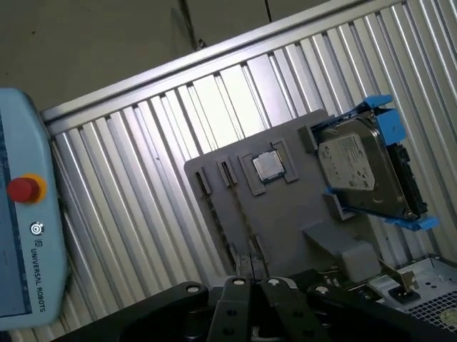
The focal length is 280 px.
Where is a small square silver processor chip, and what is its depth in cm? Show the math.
Pixel: (268, 167)
Endpoints: (263, 152), (273, 178)
Span in pixels = √((273 − 263)² + (178 − 152)²) = 28 px
Physical span ≈ 3.6 cm
Depth = focal length × physical span / span in pixels = 280 × 3.6 / 28 = 36.0 cm
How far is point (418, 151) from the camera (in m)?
0.387
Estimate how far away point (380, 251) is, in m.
0.389
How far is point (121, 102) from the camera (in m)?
0.377
